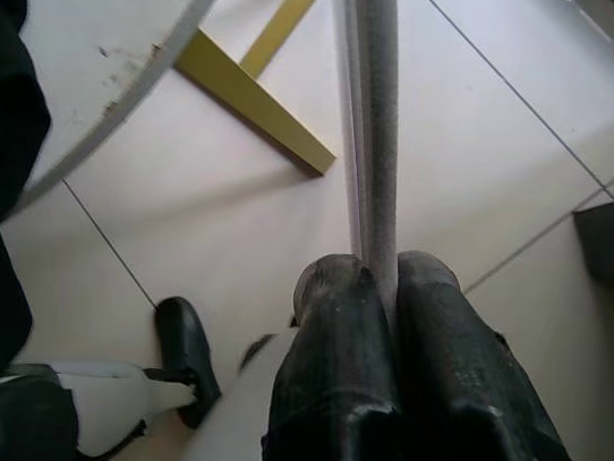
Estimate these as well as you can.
Depth of the surface at (570, 264) minus depth of the surface at (452, 302)? I need it in inches.
about 23.2 inches
Please report the distance between the lens and the surface at (44, 389). I need it in inches.
about 12.1 inches
The surface at (562, 145) and the thin grey rod near (375, 107): distance? I need it in inches.
about 27.1 inches
Distance of the thin grey rod near (375, 107) from the lens? I need it in inches.
about 2.8 inches
Give the depth of the surface at (562, 145) relative to the camera. I need it in inches.
about 25.6 inches
Which one is closer to the lens, the surface at (239, 206) or the surface at (371, 218), in this image?
the surface at (371, 218)
For the log: distance between the surface at (371, 218) and the surface at (569, 150)? I need it in inches.
about 27.1 inches
